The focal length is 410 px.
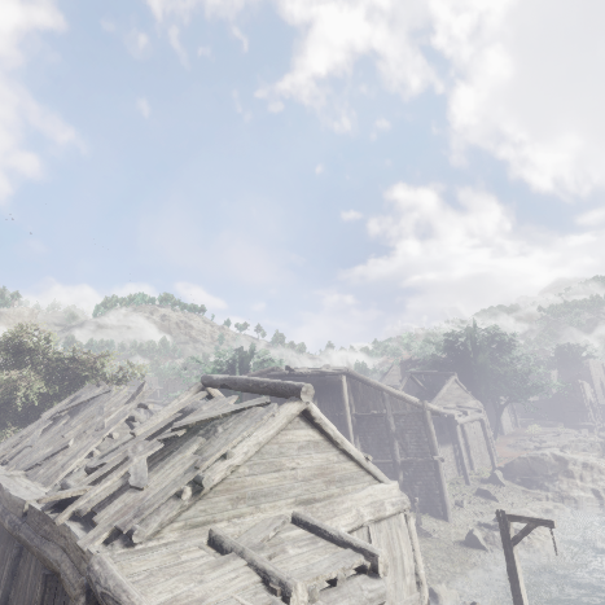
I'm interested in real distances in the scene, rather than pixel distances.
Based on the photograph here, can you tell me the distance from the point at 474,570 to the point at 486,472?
702 inches

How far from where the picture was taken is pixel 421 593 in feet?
41.2

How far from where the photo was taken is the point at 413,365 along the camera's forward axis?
62092 mm

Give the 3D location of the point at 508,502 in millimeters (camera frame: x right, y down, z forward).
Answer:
(13911, 13788, 30380)

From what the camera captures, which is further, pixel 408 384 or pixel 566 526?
pixel 408 384

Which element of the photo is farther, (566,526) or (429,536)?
(566,526)

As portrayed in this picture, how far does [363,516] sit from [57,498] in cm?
744

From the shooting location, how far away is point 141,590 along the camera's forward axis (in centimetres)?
632

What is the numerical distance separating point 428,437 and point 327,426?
1907cm

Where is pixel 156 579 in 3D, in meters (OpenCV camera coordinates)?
(-2.35, 4.42, 6.64)

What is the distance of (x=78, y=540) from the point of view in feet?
23.8

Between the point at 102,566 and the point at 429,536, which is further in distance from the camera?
the point at 429,536

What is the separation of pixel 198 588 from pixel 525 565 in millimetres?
21733

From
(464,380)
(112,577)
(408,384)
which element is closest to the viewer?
(112,577)

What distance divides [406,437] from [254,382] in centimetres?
1930

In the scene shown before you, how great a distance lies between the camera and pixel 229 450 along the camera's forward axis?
8.77m

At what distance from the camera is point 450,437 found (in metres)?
37.3

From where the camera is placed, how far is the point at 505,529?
12930 mm

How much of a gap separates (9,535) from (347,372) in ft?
71.8

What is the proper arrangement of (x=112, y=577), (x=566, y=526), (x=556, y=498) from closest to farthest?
(x=112, y=577) < (x=566, y=526) < (x=556, y=498)

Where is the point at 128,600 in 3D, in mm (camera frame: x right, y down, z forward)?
(-2439, 4171, 5823)

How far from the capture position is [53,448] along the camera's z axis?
14002 millimetres

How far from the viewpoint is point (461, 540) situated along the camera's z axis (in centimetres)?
2437
